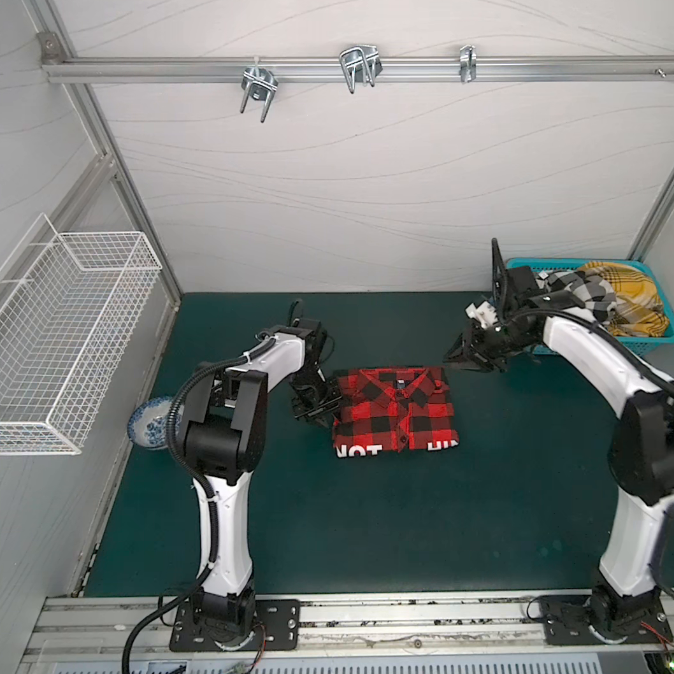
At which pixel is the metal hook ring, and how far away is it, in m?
(468, 73), 0.805 m
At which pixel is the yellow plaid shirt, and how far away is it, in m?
(639, 309), 1.070 m
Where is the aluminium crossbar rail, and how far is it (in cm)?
(428, 67), 81.1 cm
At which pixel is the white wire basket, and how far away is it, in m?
(37, 362), 0.702 m
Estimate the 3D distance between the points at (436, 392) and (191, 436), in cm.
57.1
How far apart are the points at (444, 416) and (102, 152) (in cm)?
87.8
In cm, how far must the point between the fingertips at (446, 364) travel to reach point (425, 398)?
12.1
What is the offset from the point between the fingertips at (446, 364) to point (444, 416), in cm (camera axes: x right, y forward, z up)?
0.4, 5.7, -11.3
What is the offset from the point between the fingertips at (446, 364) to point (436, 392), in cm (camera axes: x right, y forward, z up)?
-0.8, 11.1, -6.8
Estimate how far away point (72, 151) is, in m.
0.88
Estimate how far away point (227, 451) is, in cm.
56.1
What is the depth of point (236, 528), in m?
0.62
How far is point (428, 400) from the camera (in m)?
1.00
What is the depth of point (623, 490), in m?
0.56
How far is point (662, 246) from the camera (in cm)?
112.8
